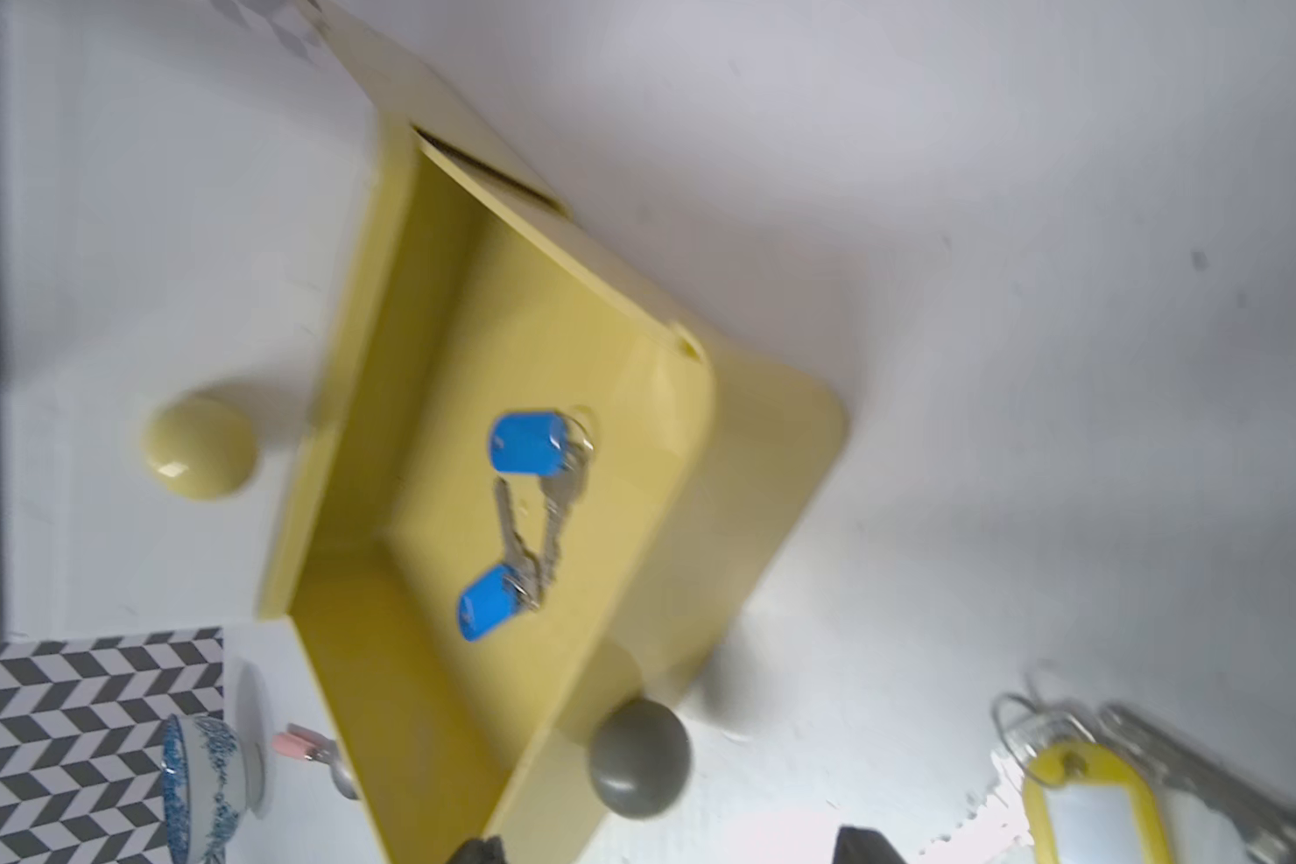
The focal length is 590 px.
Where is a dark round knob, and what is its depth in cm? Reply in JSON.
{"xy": [637, 750], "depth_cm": 13.6}
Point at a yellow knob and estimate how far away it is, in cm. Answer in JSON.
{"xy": [199, 437], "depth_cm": 16.0}
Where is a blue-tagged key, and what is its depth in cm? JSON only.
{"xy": [526, 437], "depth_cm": 21.7}
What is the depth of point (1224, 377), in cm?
10.0
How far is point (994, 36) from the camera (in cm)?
12.2
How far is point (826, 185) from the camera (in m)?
0.146
